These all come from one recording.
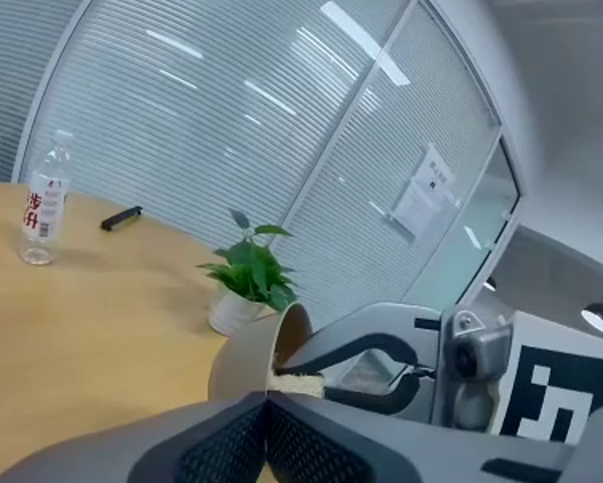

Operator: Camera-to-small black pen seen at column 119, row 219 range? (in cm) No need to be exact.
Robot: Depth: 55 cm.
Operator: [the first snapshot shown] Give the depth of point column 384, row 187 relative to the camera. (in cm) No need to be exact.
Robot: Point column 384, row 187 sits about 121 cm away.
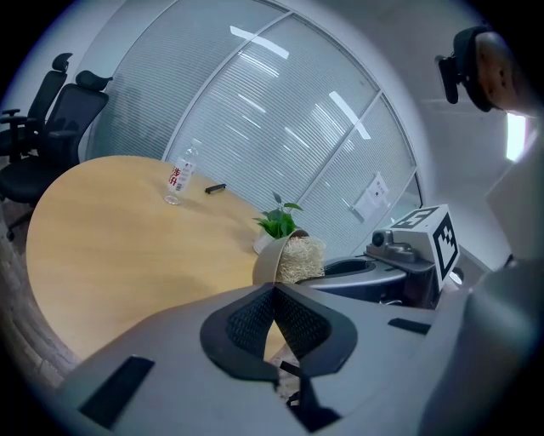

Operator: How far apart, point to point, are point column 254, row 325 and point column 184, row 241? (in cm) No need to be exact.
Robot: The distance is about 32 cm.
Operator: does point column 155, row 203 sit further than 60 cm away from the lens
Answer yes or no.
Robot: No.
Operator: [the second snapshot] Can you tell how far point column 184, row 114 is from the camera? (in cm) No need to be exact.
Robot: 64 cm.
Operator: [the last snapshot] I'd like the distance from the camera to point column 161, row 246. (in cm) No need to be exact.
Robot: Close to 24 cm.
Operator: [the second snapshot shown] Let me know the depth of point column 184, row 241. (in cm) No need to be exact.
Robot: The depth is 30 cm.
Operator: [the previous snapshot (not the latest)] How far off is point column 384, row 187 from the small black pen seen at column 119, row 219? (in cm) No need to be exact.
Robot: About 114 cm, straight-line.
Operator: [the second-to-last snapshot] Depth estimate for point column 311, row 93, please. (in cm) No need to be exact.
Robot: Roughly 94 cm from the viewpoint.
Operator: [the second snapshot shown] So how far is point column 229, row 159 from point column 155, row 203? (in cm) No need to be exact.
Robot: 64 cm
